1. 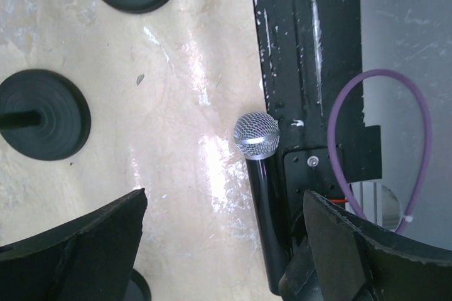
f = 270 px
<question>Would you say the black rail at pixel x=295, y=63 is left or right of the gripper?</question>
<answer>right</answer>
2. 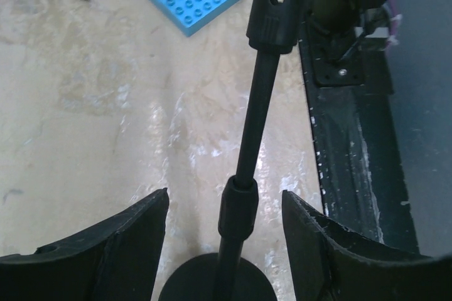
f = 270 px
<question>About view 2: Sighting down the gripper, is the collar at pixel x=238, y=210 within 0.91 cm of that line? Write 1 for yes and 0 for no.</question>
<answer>0</answer>
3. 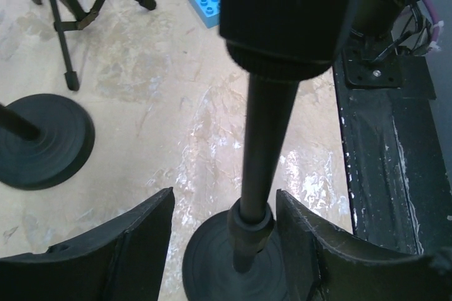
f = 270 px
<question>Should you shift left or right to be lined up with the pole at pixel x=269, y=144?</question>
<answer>right</answer>
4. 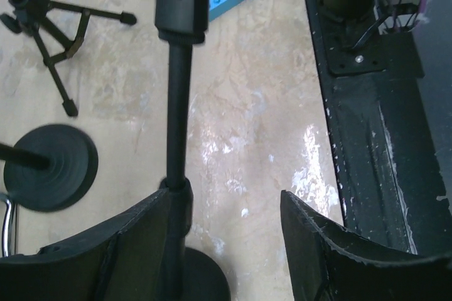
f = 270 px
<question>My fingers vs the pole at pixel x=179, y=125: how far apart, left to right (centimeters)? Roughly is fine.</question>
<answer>left: 2 cm</answer>
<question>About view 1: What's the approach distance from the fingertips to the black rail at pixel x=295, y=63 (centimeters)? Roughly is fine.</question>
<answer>about 19 cm</answer>
